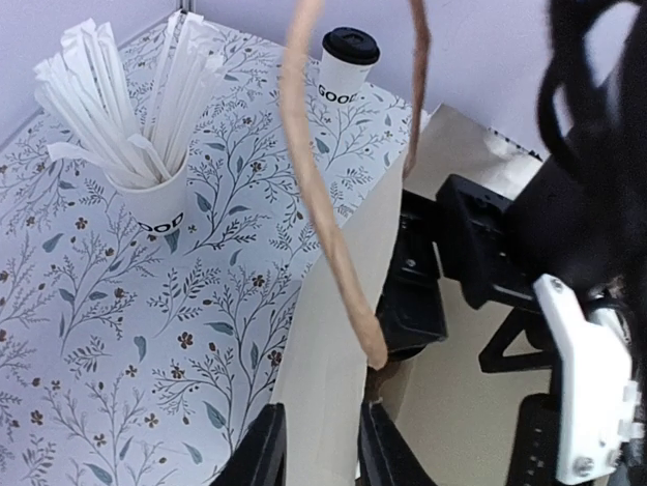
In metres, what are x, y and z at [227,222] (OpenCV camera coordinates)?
(-0.116, -0.025, 0.415)

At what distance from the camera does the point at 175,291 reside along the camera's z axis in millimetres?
362

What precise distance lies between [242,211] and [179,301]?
13.5 centimetres

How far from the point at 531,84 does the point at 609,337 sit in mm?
621

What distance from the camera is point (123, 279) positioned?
0.352 metres

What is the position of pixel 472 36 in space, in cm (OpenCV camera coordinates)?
(26.7, -36.7, 51.9)

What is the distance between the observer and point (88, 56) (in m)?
0.226

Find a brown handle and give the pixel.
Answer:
[325,225]

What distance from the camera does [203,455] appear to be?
291 mm

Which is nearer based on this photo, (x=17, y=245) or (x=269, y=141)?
(x=17, y=245)

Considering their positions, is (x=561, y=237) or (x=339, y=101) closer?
(x=561, y=237)

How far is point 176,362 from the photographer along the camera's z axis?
0.328 metres

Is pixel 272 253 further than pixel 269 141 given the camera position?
No

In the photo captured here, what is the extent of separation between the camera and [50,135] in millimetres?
408

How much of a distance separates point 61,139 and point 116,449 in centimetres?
42.8

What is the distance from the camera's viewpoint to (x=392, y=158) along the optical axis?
532 millimetres

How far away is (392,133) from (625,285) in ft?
1.645

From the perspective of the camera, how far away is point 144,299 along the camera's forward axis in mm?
348
